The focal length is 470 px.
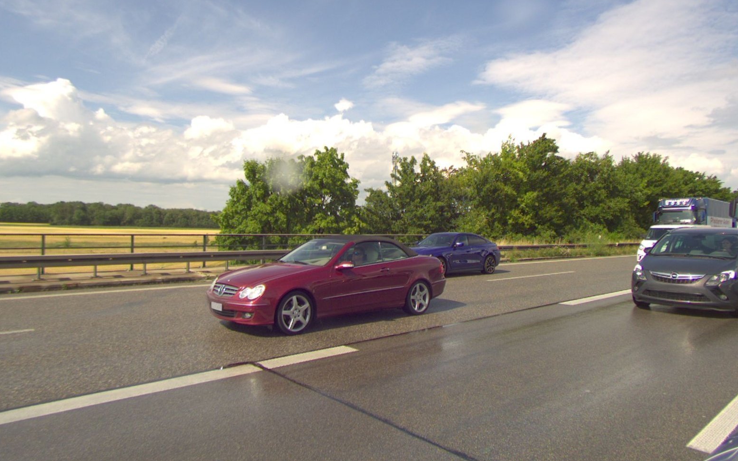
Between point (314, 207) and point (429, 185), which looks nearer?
point (314, 207)

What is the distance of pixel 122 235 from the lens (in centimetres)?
1388

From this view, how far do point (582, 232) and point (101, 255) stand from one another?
34.9 meters

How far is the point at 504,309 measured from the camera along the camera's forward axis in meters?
9.15

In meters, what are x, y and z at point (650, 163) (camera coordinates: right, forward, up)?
(30.16, 53.20, 6.97)

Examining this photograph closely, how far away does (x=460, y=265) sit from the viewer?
1590 centimetres

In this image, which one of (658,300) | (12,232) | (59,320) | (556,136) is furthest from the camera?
(556,136)

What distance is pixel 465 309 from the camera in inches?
352

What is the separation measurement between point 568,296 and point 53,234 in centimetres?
1347

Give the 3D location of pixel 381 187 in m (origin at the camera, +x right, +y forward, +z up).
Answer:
(0.96, 36.26, 3.18)

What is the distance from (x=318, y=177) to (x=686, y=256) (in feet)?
60.7

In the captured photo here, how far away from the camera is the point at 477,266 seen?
1661 cm

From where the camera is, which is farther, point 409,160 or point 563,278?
point 409,160

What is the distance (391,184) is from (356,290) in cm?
2700

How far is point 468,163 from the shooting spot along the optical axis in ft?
120

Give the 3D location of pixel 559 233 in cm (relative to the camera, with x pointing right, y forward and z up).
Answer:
(1381, 3556, -20)

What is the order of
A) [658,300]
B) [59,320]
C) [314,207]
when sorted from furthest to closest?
1. [314,207]
2. [658,300]
3. [59,320]

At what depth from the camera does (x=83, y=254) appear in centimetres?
1199

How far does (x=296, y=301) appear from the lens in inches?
264

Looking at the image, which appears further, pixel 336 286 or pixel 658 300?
pixel 658 300

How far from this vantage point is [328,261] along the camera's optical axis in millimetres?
7653

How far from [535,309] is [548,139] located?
31.4m

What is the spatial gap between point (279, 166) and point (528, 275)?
1487cm
